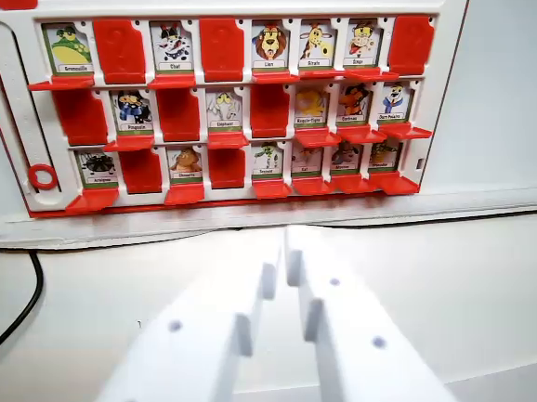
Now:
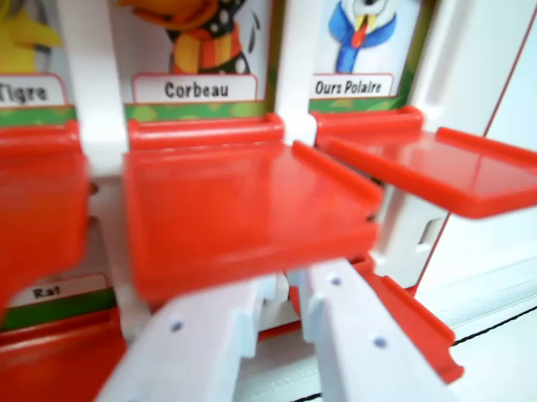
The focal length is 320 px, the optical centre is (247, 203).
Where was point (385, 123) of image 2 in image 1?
[398, 126]
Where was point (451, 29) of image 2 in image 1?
[417, 101]
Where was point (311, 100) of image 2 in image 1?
[377, 120]
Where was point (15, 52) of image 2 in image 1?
[317, 112]
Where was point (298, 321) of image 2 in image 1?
[371, 192]
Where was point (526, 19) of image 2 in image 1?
[441, 97]
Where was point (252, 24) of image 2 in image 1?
[363, 104]
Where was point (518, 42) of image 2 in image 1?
[440, 103]
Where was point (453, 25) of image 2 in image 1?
[418, 100]
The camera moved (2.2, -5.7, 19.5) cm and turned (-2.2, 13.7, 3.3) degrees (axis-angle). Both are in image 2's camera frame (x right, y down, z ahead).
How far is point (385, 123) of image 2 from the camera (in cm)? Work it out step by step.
Same point in image 1: (398, 126)
Lens distortion: small
Corrected for the turn = (398, 126) rotated by (2.2, -13.7, -3.3) degrees = (309, 113)
Disparity in x = 309 - 385 = -76 px
Pixels from centre = 309 - 247 = 62 px
Depth = (focal length * move right - pixels from centre * move ahead) / disparity = (320 * 2.2 - 62 * 19.5) / (-76) = (704 - 1209) / (-76) = -505 / (-76) = 6.6 cm
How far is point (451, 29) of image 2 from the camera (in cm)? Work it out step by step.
Same point in image 1: (417, 101)
Lens distortion: small
Corrected for the turn = (417, 101) rotated by (2.2, -13.7, -3.3) degrees = (324, 90)
Disparity in x = 324 - 451 = -127 px
Pixels from centre = 324 - 247 = 77 px
Depth = (focal length * move right - pixels from centre * move ahead) / disparity = (320 * 2.2 - 77 * 19.5) / (-127) = (704 - 1501.5) / (-127) = -797.5 / (-127) = 6.3 cm
